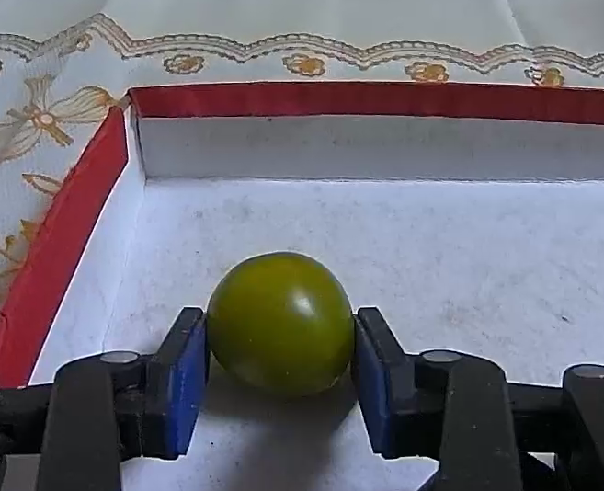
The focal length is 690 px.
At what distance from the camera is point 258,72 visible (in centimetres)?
28.6

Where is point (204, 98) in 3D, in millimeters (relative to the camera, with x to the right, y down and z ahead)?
(-30, -45, 209)

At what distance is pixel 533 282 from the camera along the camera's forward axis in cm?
19.8

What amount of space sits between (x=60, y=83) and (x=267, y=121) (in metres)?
0.107

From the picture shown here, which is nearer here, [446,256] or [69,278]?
[69,278]

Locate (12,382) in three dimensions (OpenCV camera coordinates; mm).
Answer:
(-63, 32, 140)

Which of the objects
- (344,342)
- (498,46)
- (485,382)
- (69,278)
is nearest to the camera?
(485,382)

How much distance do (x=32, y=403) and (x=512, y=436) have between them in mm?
69

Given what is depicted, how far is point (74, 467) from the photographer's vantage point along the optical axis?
7.4 centimetres

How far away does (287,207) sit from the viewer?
22.0cm

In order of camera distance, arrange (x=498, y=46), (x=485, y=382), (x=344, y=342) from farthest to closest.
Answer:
(x=498, y=46) → (x=344, y=342) → (x=485, y=382)

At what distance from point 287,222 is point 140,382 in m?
0.114

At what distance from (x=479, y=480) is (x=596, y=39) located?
305 millimetres

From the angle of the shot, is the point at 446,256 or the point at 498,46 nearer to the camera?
the point at 446,256

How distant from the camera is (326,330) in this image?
14.5 cm

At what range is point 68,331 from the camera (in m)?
0.166

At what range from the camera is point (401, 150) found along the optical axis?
22.2 centimetres

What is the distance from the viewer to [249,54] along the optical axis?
297 mm

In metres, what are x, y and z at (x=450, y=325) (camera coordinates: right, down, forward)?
(0.041, 0.023, 0.187)

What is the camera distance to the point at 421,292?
0.643 feet

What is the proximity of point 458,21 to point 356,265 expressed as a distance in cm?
18.1

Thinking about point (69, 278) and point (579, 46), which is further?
point (579, 46)

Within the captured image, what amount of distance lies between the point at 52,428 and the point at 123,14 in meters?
0.281
